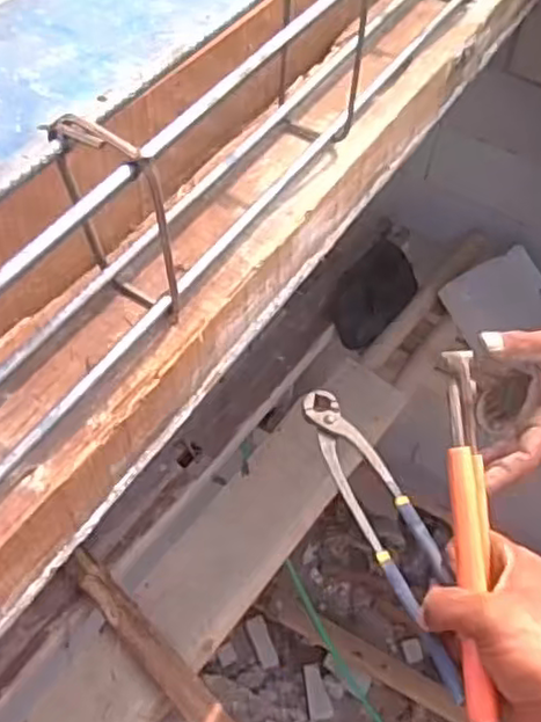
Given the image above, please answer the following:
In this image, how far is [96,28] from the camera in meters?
0.537

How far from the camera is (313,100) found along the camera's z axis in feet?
2.101

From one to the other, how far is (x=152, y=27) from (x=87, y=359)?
26.1 cm

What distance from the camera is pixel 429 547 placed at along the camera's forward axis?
533mm

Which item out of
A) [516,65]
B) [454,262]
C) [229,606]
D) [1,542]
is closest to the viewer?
[1,542]

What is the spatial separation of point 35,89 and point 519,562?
0.445 metres

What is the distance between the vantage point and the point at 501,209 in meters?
1.927

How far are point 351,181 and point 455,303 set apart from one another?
4.283 feet

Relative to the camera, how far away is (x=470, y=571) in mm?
483

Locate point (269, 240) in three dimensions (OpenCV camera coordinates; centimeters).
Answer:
(-0.1, -9.1, 56.1)

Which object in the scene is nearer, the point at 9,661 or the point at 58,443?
the point at 58,443

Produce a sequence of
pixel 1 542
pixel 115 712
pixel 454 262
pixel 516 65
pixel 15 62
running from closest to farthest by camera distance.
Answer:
pixel 1 542 < pixel 15 62 < pixel 115 712 < pixel 516 65 < pixel 454 262

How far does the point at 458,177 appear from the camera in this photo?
6.526 feet

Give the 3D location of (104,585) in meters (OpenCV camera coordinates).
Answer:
(-0.316, 0.423, 1.463)

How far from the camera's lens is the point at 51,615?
4.778ft

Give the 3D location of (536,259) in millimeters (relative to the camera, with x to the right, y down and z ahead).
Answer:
(663, -257, 1884)

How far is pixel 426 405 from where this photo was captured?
1892mm

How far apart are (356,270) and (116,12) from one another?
1346mm

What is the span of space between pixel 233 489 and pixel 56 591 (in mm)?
402

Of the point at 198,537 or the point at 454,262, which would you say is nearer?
the point at 198,537

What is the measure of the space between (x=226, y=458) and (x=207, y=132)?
1.129m

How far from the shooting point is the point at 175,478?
162.7cm

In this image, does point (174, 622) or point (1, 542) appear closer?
point (1, 542)
